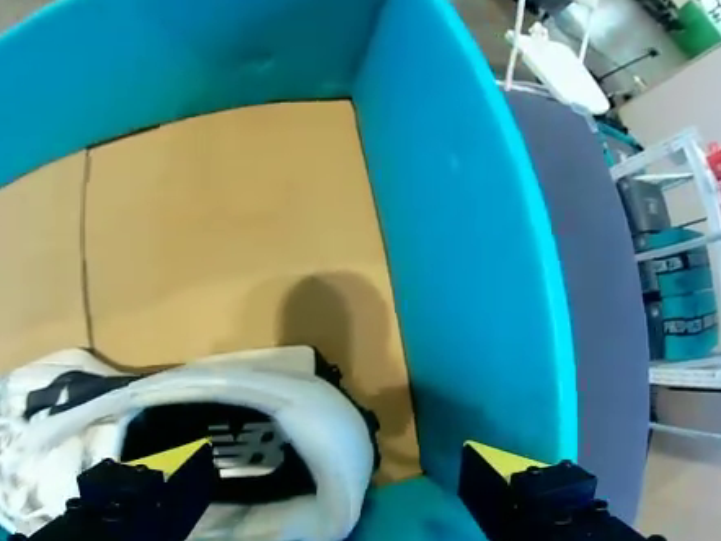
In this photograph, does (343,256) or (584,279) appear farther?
(584,279)

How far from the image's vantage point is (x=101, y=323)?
7.05 inches

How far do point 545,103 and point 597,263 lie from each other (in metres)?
0.189

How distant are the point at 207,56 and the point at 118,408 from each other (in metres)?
0.197

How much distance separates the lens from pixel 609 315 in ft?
0.926

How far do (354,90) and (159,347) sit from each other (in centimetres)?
22.8

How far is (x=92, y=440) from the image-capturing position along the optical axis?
8.2 centimetres

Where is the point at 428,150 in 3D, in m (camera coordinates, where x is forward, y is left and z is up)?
(0.156, -0.032, 0.058)

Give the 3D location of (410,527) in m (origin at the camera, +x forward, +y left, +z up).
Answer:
(0.143, -0.029, -0.133)

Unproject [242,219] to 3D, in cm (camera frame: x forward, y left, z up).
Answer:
(21.4, 7.6, 3.5)

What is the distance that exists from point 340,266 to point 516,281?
13.0 cm

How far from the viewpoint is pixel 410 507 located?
0.535 ft

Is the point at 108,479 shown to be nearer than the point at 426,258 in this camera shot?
Yes

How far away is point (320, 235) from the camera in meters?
0.223

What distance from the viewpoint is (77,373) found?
132 mm

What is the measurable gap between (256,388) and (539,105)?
0.393 metres

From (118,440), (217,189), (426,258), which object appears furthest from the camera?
(217,189)

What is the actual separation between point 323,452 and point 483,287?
0.281 feet

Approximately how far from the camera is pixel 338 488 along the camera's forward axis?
87 millimetres

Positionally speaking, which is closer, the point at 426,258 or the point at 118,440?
the point at 118,440

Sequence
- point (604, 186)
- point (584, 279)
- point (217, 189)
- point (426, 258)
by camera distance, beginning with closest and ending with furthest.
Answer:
1. point (426, 258)
2. point (217, 189)
3. point (584, 279)
4. point (604, 186)

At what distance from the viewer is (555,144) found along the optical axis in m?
0.309

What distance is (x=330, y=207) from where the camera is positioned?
22.8 cm
